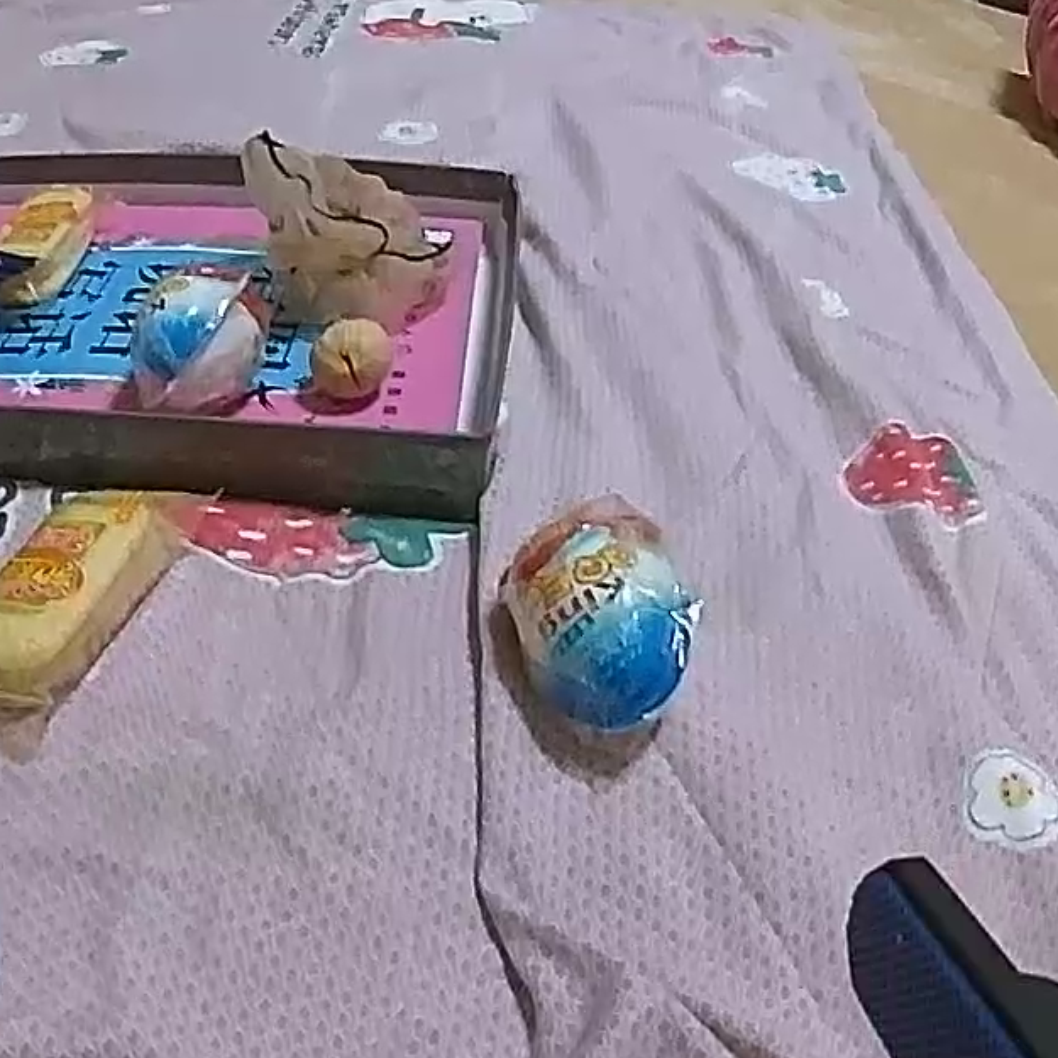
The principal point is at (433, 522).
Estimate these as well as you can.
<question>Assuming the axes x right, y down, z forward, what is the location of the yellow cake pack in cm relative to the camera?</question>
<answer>(-10.4, 0.8, 28.4)</answer>
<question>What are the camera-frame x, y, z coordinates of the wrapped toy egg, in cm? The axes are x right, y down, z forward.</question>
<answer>(4.5, 1.7, 26.6)</answer>
